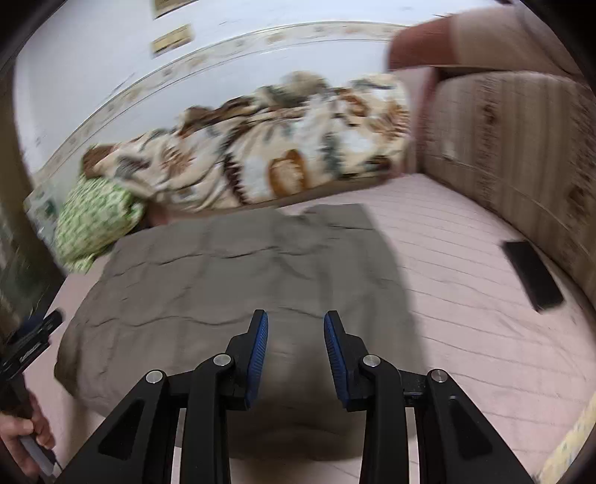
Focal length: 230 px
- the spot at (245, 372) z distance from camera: 68 mm
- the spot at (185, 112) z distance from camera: 609 mm
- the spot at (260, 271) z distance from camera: 231 mm
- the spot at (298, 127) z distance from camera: 534 mm
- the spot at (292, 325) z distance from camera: 187 mm
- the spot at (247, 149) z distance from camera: 546 mm
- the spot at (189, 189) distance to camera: 543 mm
